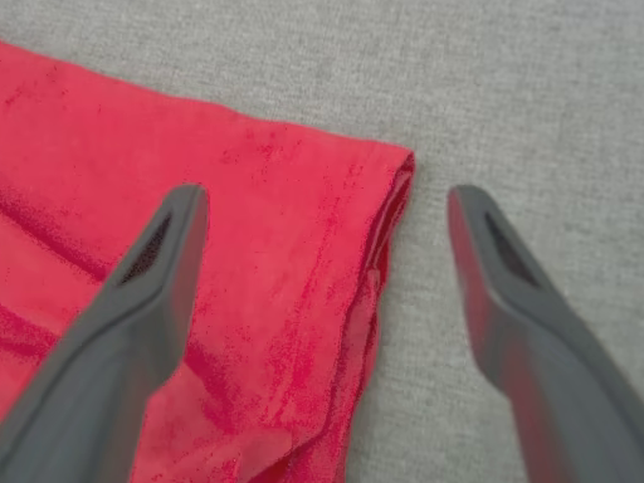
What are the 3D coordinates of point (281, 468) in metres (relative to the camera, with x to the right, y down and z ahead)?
(-0.012, 0.063, 0.181)

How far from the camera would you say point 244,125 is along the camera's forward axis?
8.24 inches

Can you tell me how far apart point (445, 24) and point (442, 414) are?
13.0cm

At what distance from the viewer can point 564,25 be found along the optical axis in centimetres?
20.5

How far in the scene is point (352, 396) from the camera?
0.600 feet

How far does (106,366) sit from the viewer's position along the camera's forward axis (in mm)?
75

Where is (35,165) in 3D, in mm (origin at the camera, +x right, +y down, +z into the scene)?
(-104, -28, 220)

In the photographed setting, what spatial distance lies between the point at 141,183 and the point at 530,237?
0.424 ft

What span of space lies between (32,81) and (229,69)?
77 mm

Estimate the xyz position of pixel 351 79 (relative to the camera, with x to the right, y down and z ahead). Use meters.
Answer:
(0.010, -0.057, 0.212)

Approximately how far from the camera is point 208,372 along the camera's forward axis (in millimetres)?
193

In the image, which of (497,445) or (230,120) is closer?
(497,445)

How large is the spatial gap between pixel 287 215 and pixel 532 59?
9.8 cm

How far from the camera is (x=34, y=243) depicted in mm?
207

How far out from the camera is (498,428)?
181 mm

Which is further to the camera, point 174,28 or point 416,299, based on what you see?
point 174,28

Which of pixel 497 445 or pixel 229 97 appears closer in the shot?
pixel 497 445

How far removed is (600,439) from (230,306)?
140mm

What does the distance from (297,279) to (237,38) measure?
0.319ft

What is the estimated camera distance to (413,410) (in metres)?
0.187

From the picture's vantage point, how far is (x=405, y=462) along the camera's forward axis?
184 millimetres
